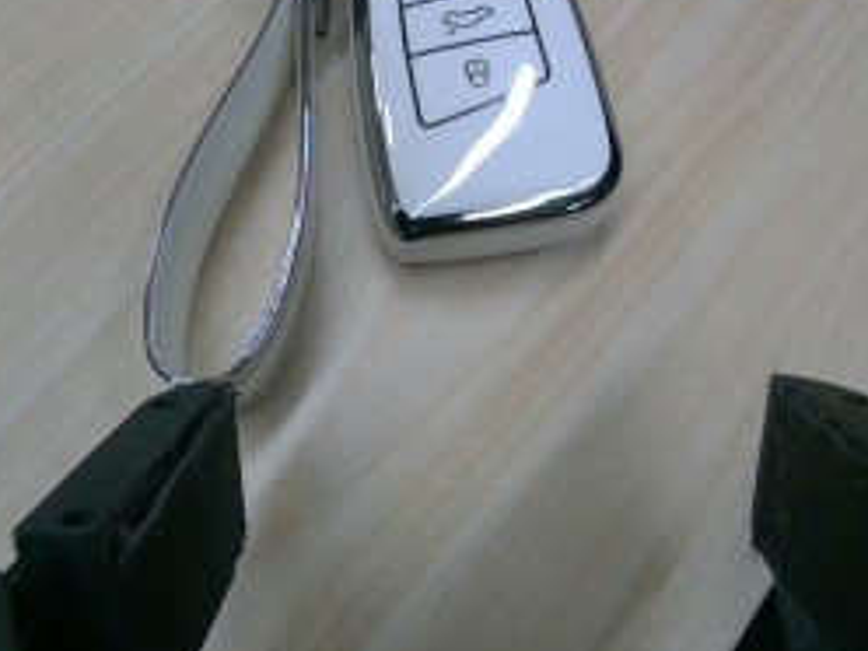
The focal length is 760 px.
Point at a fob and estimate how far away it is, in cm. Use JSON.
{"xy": [484, 113], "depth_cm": 12.1}
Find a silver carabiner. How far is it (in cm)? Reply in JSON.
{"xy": [295, 26], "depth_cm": 13.2}
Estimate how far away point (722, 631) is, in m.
0.12
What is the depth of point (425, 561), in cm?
11.6
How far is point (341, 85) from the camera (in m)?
0.14
